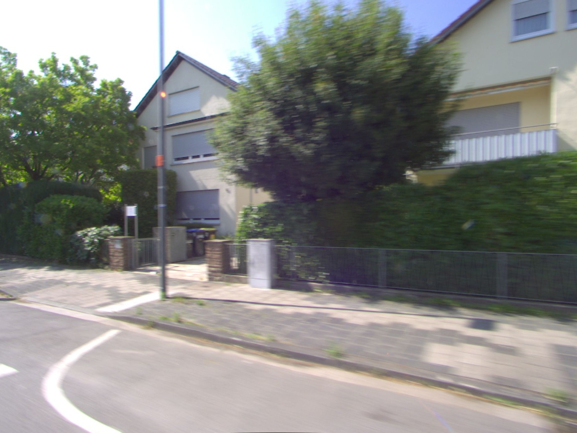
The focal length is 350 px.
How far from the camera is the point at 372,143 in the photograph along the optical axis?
7267mm

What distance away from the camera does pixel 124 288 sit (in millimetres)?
8266

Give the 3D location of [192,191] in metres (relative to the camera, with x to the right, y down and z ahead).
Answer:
(-4.83, -1.23, 17.62)

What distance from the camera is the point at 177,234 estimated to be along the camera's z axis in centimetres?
1246

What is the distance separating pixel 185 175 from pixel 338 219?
12074mm

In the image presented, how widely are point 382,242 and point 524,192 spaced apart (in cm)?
248

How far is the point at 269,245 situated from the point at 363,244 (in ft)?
6.43

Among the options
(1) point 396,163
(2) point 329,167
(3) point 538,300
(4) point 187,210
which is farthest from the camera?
(4) point 187,210

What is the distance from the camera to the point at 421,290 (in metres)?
6.71

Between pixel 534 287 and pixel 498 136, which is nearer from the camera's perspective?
pixel 534 287

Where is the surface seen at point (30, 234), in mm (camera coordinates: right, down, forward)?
(-10351, 670, 13763)

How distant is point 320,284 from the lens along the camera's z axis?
7.36 m

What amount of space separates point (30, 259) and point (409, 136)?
14.5 meters

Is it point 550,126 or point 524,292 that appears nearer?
point 524,292

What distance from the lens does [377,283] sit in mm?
7548

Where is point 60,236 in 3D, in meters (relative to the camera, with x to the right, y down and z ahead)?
(-8.26, 0.70, 12.49)

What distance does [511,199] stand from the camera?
6051 millimetres

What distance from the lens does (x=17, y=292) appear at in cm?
819

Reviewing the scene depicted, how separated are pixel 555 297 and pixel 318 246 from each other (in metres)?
4.15

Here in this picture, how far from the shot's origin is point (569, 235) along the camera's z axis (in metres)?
5.60

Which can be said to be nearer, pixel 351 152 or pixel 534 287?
pixel 534 287

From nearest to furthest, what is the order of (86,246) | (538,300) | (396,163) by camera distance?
(538,300) < (396,163) < (86,246)

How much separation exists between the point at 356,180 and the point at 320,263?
1.87m
